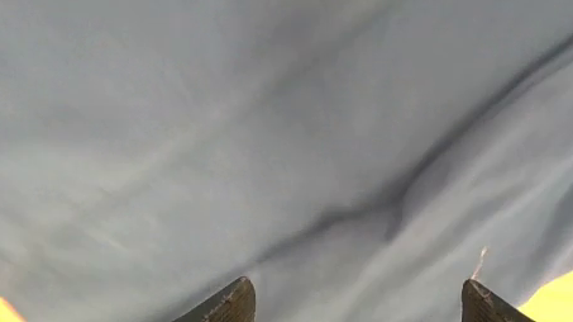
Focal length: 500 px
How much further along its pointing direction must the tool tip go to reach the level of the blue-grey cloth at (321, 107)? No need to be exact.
93 mm
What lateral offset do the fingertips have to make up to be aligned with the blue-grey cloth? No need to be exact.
left: 16 mm
